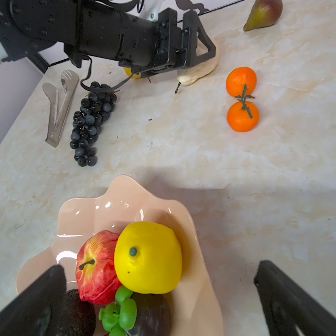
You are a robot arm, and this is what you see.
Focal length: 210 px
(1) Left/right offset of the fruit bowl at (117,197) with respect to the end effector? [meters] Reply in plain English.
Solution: To be in line with the fruit bowl at (117,197), the fingertips should slide 0.056 m to the left.
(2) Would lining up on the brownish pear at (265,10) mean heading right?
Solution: Yes
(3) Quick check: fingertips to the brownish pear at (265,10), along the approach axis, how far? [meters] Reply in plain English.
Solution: The remaining forward travel before the fingers are even with the brownish pear at (265,10) is 0.356 m.
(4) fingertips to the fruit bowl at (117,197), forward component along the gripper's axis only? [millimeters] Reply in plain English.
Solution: Looking down the gripper's axis, the fingertips are behind the fruit bowl at (117,197) by 165 mm.
